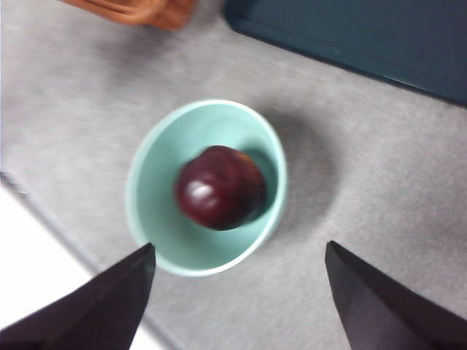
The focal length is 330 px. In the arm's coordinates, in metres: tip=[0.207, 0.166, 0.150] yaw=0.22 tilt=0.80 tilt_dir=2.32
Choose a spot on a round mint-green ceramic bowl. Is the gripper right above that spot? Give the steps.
Round mint-green ceramic bowl: pixel (190, 249)
Spot straight below the gripper: (321, 264)
Offset right in the picture ≈ -0.086 m
Offset up in the picture ≈ 0.009 m
Picture right, in the arm's axes = (cos(yaw), sin(yaw)) = (cos(0.22), sin(0.22)) = (0.976, 0.218)
Picture up, in the arm's axes = (-sin(yaw), cos(yaw)) = (-0.218, 0.976)
Move = offset right * picture right + offset up * picture up = -0.086 * (0.976, 0.218) + 0.009 * (-0.218, 0.976) = (-0.086, -0.010) m
Target = tip + move = (0.207, 0.166) + (-0.086, -0.010) = (0.121, 0.156) m
Distance to move = sqrt((-0.086)^2 + (-0.010)^2) = 0.087 m
Lined up (within 0.02 m)? 0.087 >= 0.02, so no
